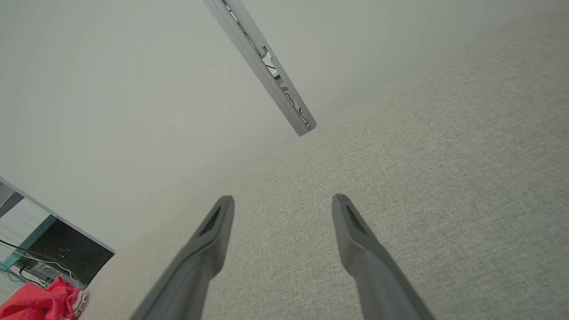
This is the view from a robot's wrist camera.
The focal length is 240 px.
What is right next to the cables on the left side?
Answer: A bunched-up red cloth is next to them.
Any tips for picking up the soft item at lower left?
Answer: It looks like crumpled red fabric, so pinch a fold and lift slowly, keeping clear of the cables nearby.
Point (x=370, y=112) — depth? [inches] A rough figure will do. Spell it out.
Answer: fourteen inches
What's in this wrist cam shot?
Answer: A tilted view of two dark grey gripper fingers over a pale textured surface, with a smooth white area, a metallic strip at the top and a crumpled red cloth at lower left.
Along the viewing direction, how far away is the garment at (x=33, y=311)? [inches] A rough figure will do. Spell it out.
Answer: sixteen inches
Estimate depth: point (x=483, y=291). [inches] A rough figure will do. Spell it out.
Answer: five inches
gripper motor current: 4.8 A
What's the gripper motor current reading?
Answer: The gripper motor current is 4.8 A.
